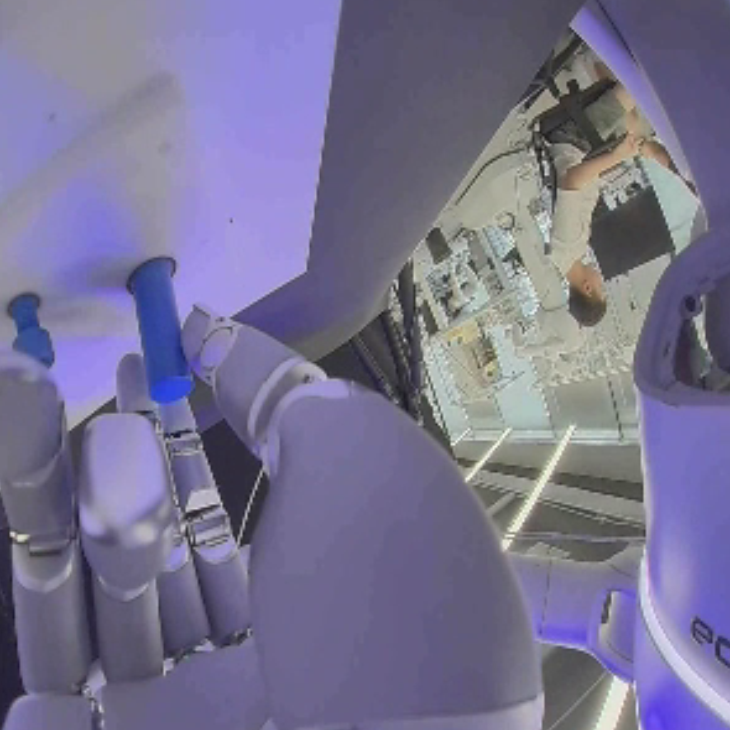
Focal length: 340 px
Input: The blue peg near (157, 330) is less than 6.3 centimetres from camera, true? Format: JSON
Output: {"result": false}
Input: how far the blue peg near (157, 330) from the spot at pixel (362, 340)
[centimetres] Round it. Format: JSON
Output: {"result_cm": 63}
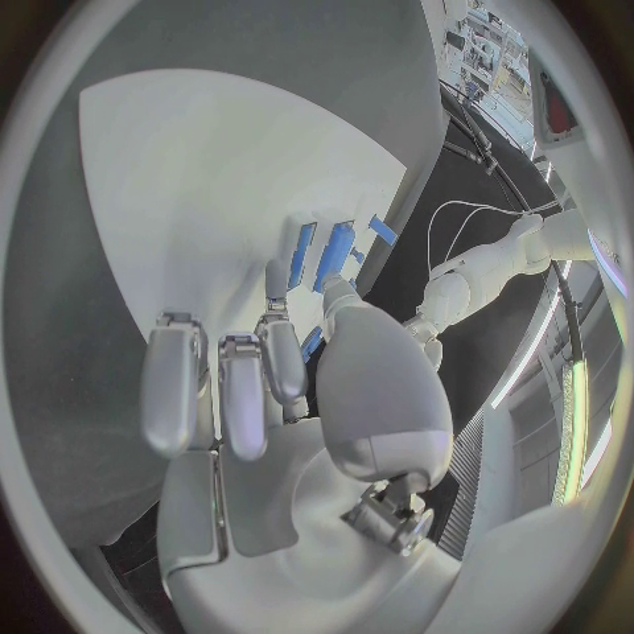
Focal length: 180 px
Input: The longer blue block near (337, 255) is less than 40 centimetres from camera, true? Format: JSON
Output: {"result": true}
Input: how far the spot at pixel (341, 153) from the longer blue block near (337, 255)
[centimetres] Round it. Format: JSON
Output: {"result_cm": 7}
